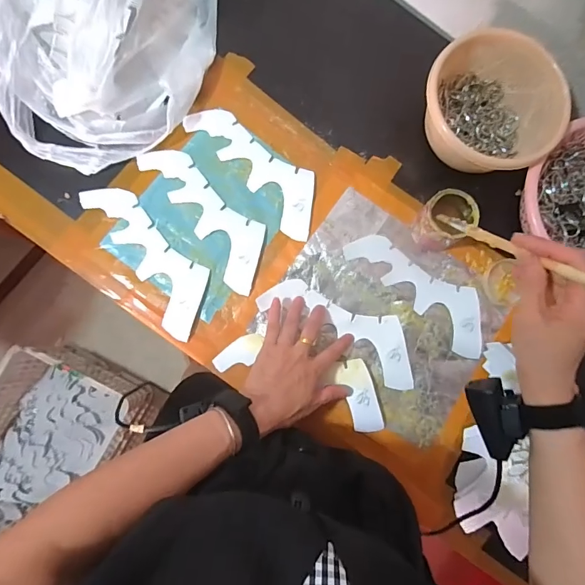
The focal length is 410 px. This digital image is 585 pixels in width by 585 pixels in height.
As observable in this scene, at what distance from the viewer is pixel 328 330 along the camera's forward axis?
540 mm

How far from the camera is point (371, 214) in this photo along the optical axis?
1.822 feet

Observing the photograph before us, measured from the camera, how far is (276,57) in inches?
25.68

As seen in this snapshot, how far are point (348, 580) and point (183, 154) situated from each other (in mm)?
498

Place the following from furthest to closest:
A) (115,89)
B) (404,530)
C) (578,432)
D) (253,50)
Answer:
1. (253,50)
2. (115,89)
3. (404,530)
4. (578,432)

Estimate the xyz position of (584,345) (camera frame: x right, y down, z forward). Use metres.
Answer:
(0.237, 0.043, 0.321)

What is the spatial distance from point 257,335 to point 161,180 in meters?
0.238

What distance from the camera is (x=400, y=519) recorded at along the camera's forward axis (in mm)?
400

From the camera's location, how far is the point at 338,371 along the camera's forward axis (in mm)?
531

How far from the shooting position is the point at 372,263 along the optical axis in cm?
54.9

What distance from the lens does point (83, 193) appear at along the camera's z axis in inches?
21.06

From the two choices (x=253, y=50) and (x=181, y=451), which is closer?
(x=181, y=451)

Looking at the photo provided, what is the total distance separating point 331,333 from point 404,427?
6.08 inches

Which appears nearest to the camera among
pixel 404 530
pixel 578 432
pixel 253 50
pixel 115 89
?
pixel 578 432

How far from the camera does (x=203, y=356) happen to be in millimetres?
529

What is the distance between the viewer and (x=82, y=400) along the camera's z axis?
3.631 ft

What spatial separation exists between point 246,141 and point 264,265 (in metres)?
0.171

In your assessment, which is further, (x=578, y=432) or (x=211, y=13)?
(x=211, y=13)

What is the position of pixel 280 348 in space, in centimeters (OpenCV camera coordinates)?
(-1.3, 6.6, 48.9)

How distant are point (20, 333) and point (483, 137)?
1254 millimetres

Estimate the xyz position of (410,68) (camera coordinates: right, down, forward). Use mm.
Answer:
(190, -358, 638)

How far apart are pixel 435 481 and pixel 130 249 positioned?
1.622 ft
